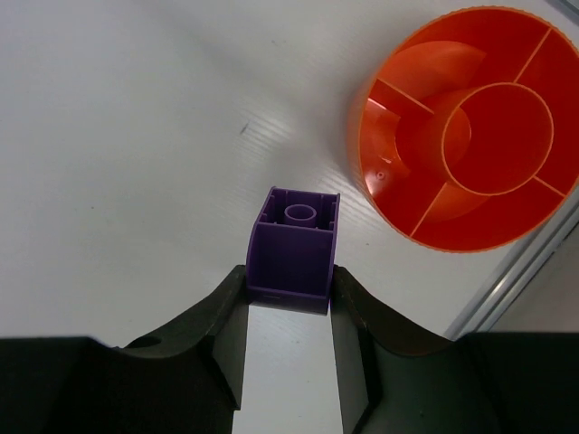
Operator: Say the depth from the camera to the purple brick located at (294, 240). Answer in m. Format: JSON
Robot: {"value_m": 0.135}
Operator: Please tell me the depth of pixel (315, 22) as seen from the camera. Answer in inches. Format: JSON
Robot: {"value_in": 11.3}
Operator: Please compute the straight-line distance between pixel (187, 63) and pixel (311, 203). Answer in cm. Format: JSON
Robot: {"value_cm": 20.8}
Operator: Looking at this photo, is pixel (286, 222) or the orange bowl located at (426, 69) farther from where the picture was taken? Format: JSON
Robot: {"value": "orange bowl located at (426, 69)"}
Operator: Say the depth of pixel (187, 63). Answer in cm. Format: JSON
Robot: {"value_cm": 29.4}
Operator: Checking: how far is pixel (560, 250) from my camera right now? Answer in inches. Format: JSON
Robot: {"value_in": 14.1}
